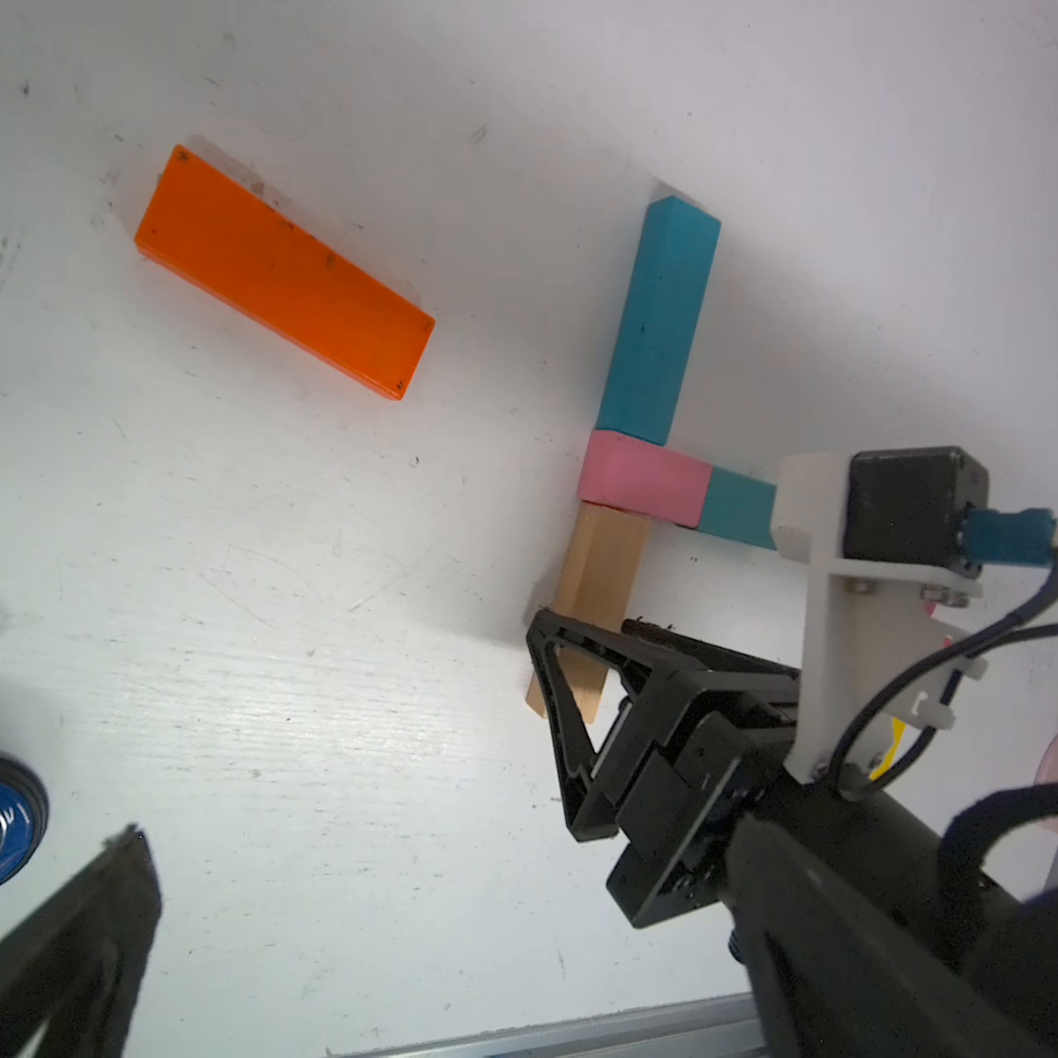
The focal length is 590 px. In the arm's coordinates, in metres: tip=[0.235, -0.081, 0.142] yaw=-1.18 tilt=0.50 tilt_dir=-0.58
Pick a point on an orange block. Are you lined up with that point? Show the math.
Orange block: pixel (212, 233)
Spot straight below the gripper: (301, 600)
Offset right in the picture ≈ -0.022 m
Offset up in the picture ≈ 0.112 m
Picture right, in the arm's axes = (cos(yaw), sin(yaw)) = (cos(-1.18), sin(-1.18)) = (0.381, -0.925)
Picture up, in the arm's axes = (-sin(yaw), cos(yaw)) = (0.925, 0.381)
Move = offset right × picture right + offset up × picture up = -0.022 × (0.381, -0.925) + 0.112 × (0.925, 0.381) = (0.095, 0.063) m
Goal = tip + move = (0.235, -0.081) + (0.095, 0.063) = (0.330, -0.018) m
Length of the move = √(0.095² + 0.063²) = 0.114 m
Lined up (within 0.02 m)? 0.114 ≥ 0.02, so no
